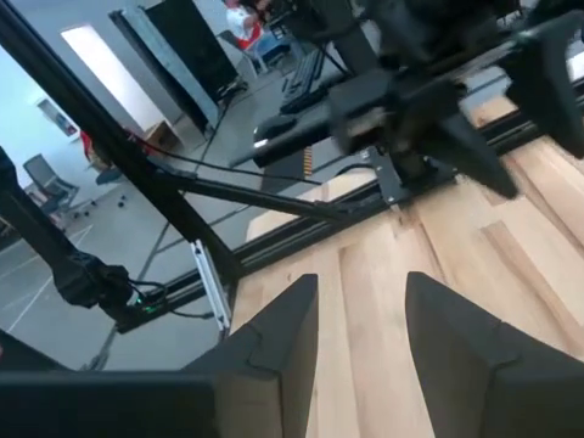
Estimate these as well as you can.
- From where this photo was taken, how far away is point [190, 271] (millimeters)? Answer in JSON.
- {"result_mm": 807}
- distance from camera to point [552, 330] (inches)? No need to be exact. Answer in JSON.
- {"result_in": 14}
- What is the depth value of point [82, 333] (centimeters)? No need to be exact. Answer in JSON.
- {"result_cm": 292}
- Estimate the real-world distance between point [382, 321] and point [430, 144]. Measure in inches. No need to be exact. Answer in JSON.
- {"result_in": 11}
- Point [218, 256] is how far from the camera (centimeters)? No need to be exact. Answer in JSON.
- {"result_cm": 69}
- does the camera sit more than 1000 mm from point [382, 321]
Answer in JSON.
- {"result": false}
